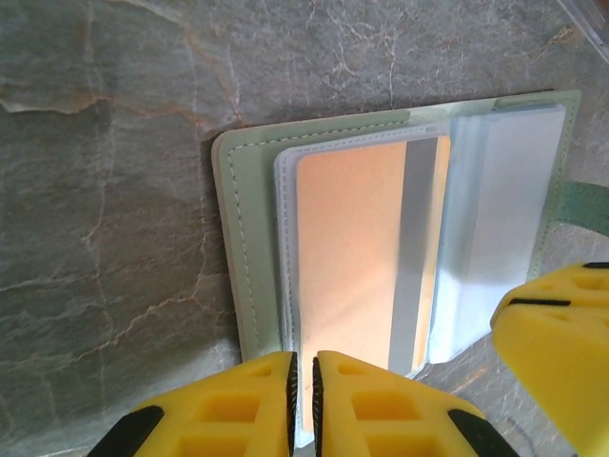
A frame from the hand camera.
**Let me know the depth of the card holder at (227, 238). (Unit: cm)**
8.9cm

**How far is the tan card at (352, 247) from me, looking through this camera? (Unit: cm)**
11.1cm

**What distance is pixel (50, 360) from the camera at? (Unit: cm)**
7.6cm

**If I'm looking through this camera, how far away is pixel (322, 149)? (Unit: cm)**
9.5cm

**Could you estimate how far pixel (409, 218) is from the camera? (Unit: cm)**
12.3cm

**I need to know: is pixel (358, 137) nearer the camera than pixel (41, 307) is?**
no

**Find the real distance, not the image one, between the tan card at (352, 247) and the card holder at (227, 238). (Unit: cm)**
4.0cm

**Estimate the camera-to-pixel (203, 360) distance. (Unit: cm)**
9.7cm

